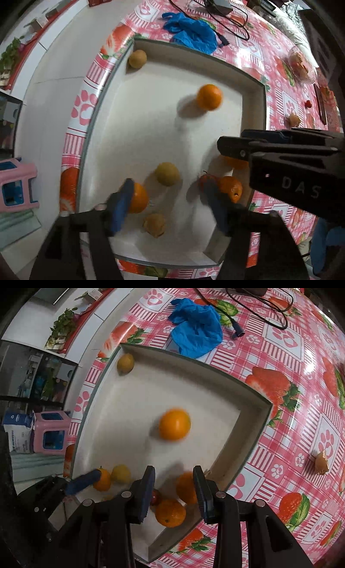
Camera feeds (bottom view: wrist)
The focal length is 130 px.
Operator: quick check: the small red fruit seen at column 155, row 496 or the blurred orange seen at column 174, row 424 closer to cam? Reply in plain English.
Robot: That would be the blurred orange.
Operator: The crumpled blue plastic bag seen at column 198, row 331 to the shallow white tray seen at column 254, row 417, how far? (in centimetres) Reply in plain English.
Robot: My estimate is 13.5 centimetres.
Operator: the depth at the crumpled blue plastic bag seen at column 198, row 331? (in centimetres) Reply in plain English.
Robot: Roughly 13.8 centimetres from the viewpoint.
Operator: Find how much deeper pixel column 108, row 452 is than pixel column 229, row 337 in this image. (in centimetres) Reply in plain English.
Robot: It's 5.5 centimetres farther away.
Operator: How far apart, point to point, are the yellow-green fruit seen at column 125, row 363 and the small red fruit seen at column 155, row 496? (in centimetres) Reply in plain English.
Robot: It comes to 18.1 centimetres.
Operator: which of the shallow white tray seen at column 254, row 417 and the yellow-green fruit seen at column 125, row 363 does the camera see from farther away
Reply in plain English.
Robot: My answer is the yellow-green fruit.
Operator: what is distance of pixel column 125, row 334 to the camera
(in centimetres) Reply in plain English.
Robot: About 16.7 centimetres.
